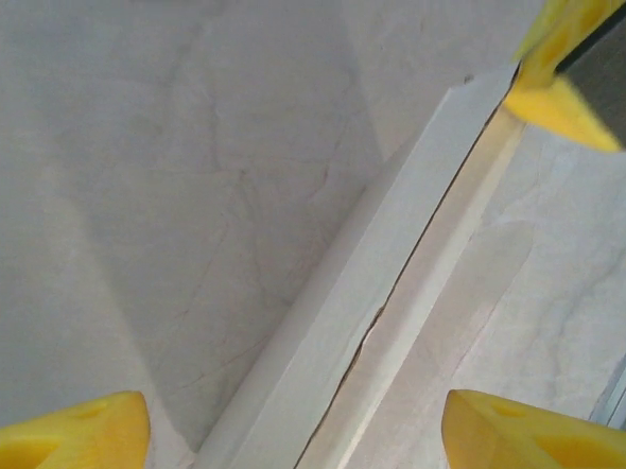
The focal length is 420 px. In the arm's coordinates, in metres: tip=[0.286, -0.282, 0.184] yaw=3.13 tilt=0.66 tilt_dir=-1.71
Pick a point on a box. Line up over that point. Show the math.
Box: pixel (351, 340)
Where the gripper would land: (281, 391)
Error right in the image ≈ 0.021 m
Error up in the image ≈ 0.016 m
Image right, in the arm's axes = (cos(yaw), sin(yaw)) = (cos(3.13), sin(3.13)) = (-1.000, 0.012)
Image up, in the arm's axes = (-sin(yaw), cos(yaw)) = (-0.012, -1.000)
Move = error right · image right + error up · image up = 0.021 · (-1.000, 0.012) + 0.016 · (-0.012, -1.000) = (-0.021, -0.016) m
Goal = tip + move = (0.286, -0.282) + (-0.021, -0.016) = (0.265, -0.298) m
Distance to move = √((-0.021)² + (-0.016)²) = 0.026 m
Lined up already (within 0.02 m)? 0.026 ≥ 0.02, so no
